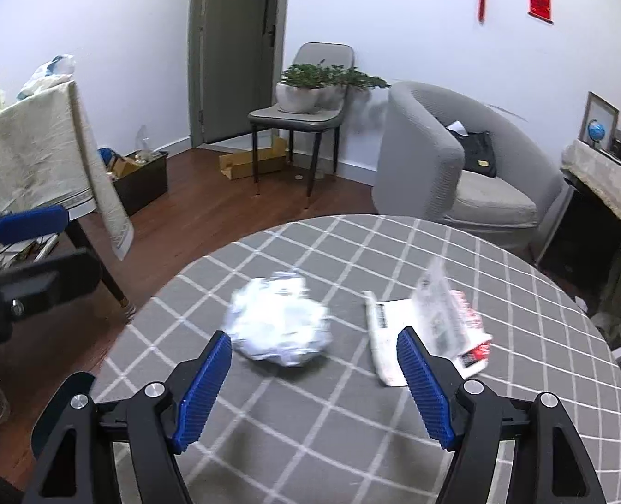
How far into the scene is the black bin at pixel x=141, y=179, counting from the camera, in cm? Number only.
125.7
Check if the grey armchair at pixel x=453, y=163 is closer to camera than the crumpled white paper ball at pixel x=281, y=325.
No.
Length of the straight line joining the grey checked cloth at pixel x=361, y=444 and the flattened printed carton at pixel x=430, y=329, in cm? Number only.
8.6
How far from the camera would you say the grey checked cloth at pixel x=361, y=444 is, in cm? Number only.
13.3
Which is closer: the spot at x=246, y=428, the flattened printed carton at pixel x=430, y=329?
spot at x=246, y=428
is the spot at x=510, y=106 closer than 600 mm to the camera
No.
